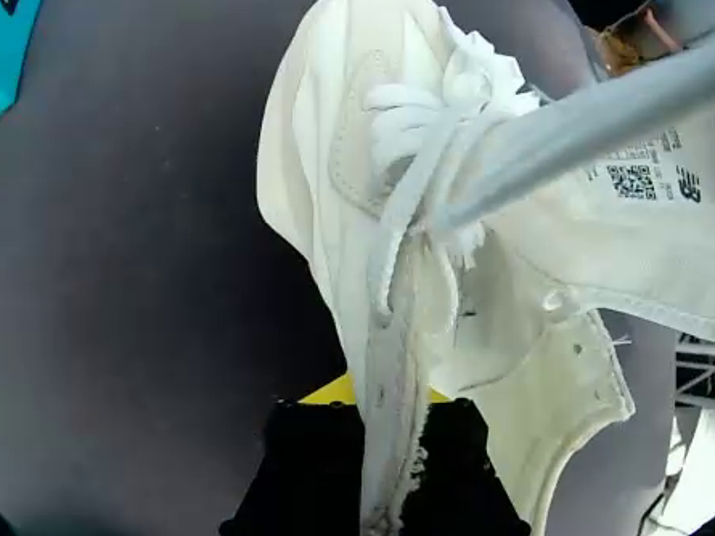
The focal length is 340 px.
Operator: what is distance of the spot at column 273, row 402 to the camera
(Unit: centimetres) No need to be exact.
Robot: 20
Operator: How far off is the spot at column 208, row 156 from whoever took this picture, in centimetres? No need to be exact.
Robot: 20
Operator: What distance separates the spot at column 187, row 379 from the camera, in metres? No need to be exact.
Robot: 0.19
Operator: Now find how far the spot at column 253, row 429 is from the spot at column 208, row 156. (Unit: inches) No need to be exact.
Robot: 7
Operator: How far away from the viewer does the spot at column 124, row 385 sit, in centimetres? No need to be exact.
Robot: 18
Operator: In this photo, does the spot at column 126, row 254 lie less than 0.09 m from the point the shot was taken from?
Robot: no
